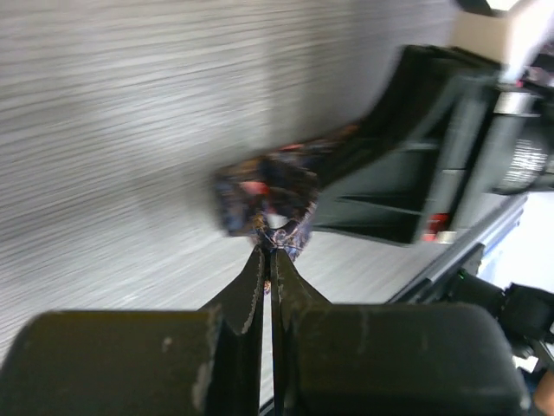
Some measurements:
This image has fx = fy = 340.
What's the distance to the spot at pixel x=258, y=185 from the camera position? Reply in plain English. About 18.5 cm from the camera.
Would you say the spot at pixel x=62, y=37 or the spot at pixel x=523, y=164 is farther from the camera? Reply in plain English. The spot at pixel x=523, y=164 is farther.
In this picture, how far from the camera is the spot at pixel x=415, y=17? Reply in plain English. The spot at pixel x=415, y=17 sits about 25.4 cm away.
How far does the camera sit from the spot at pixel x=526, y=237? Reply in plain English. 72.0 cm or so.
